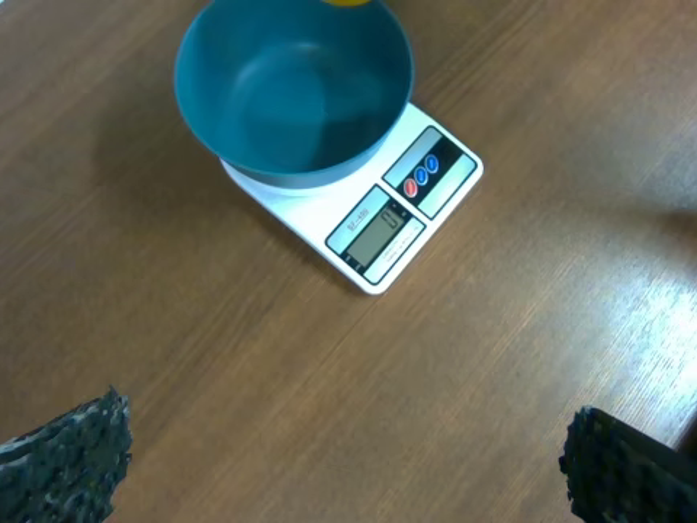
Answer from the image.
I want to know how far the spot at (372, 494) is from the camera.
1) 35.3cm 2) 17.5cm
1)
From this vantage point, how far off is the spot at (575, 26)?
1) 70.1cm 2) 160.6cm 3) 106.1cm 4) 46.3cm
4)
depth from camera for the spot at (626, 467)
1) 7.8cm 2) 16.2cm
1)
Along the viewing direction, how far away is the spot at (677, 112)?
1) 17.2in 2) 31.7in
1)
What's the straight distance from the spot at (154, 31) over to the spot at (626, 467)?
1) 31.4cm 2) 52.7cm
2)
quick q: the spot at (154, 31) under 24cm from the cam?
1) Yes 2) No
2)
